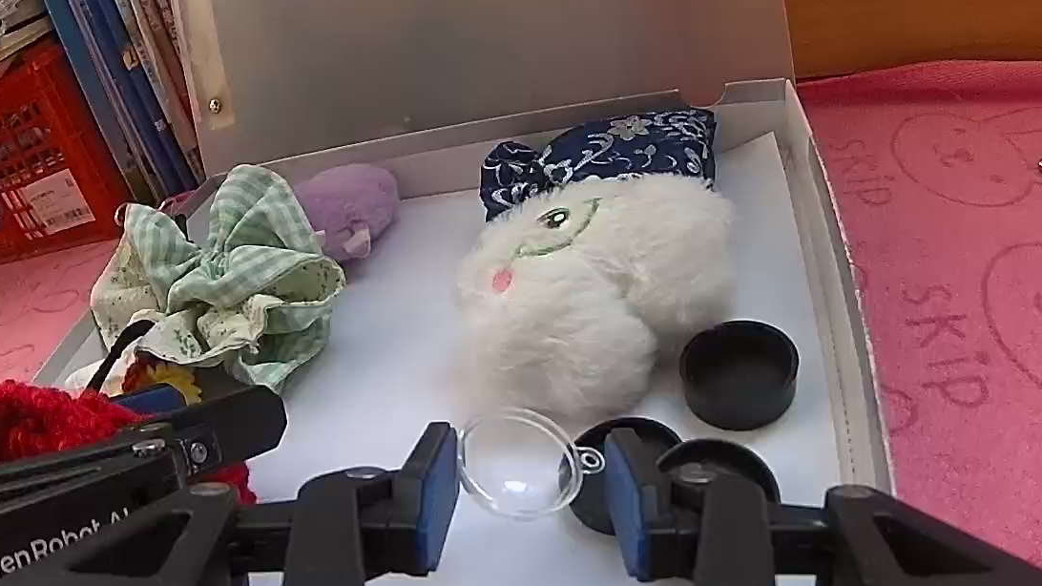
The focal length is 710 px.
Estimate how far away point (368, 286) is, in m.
0.289
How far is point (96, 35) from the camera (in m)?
0.364
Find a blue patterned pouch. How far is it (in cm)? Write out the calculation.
Position in the image: (605, 151)
Edges: (479, 182), (713, 140)
Apparent size = sqrt((713 - 479)^2 + (182 - 140)^2) = 238 px
Real size ≈ 9.5 cm
Distance from the camera = focal length * real size / apparent size = 710 * 9.5 / 238 = 28.3 cm
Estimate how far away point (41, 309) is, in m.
0.374
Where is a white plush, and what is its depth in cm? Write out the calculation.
Position in the image: (587, 285)
Edges: (457, 304), (730, 300)
Apparent size = sqrt((730 - 457)^2 + (304 - 300)^2) = 273 px
Real size ≈ 8.1 cm
Distance from the camera = focal length * real size / apparent size = 710 * 8.1 / 273 = 21.1 cm
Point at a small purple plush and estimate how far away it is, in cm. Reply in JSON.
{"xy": [346, 198], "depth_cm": 29.8}
